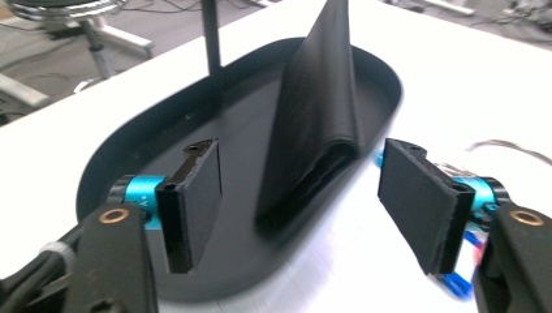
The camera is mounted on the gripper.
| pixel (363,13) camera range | 0.45 metres |
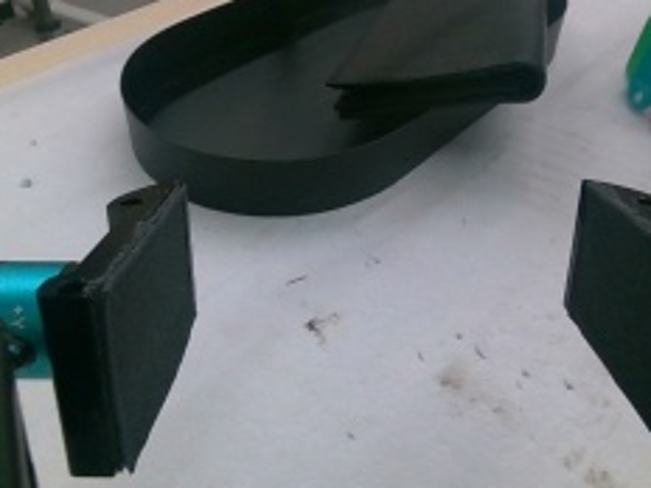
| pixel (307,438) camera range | 0.19 metres |
